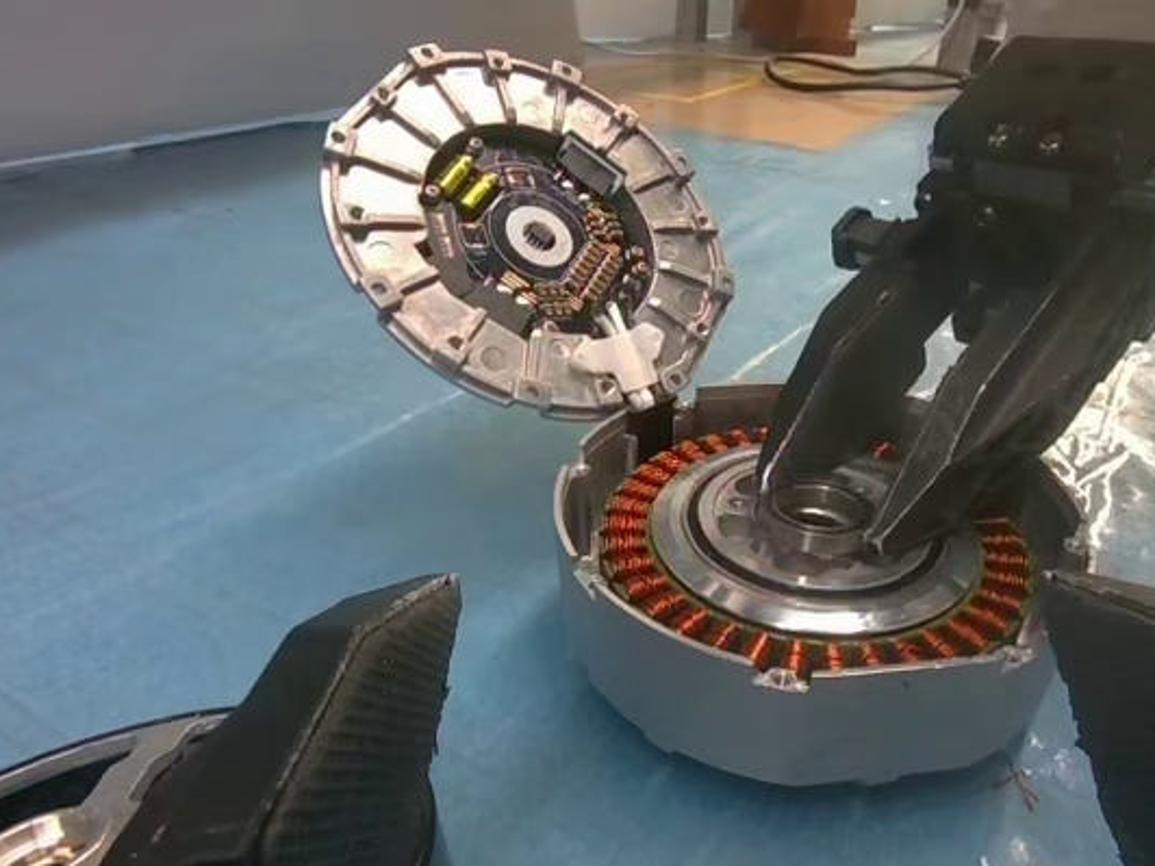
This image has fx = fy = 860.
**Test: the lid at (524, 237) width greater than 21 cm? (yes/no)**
no

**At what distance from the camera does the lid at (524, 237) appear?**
19 cm

